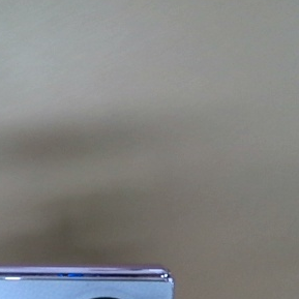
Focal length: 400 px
* **camera-to-point (120, 141) distance:** 30.3 cm
* **distance from point (120, 141) to point (239, 121):** 9.4 cm
* **point (239, 121) range from camera:** 32.5 cm
* **lens-to-point (147, 228) distance:** 31.8 cm
* **depth of point (123, 250):** 31.6 cm
* **range point (286, 182) to point (201, 66):** 11.8 cm
